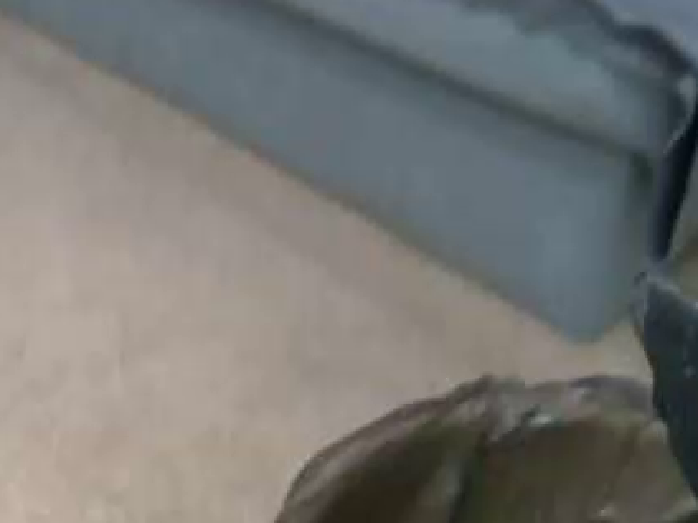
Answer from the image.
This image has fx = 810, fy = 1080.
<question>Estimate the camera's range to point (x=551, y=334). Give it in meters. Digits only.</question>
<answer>0.907</answer>
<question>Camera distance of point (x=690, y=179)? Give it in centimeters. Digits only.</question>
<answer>74.8</answer>
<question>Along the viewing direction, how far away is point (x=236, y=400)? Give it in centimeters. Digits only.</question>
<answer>77.3</answer>
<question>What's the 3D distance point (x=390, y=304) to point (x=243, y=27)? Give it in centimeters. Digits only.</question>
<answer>36.9</answer>
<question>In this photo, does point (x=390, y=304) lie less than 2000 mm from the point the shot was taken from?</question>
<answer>yes</answer>
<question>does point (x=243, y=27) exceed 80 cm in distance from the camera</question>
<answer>yes</answer>
